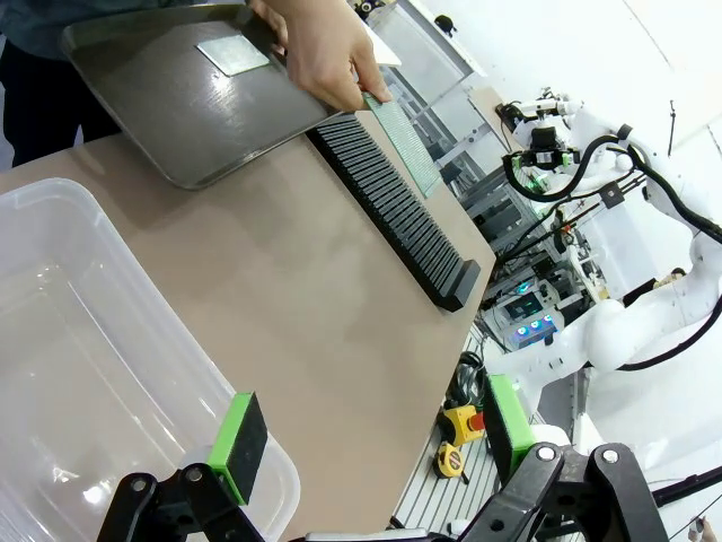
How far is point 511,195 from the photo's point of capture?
2363mm

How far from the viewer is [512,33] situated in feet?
10.769

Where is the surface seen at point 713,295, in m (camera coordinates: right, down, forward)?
(0.760, 0.039, 0.644)

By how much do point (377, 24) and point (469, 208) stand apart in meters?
2.009

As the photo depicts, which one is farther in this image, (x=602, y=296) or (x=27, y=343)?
(x=602, y=296)

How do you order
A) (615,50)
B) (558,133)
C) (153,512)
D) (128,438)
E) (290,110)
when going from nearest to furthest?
(153,512)
(128,438)
(290,110)
(558,133)
(615,50)

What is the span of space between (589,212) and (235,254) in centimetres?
249.7

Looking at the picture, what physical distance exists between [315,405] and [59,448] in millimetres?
294

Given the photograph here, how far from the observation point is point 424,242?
804mm

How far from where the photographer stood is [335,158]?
2.389 ft

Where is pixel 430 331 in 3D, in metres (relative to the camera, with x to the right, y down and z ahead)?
(0.124, 0.096, 0.713)

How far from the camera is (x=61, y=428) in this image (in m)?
0.263

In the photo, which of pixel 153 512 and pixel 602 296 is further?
pixel 602 296

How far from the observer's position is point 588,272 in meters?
2.370

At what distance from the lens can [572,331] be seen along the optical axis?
0.902 metres

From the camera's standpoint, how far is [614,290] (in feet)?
7.399

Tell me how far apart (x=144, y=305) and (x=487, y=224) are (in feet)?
8.624
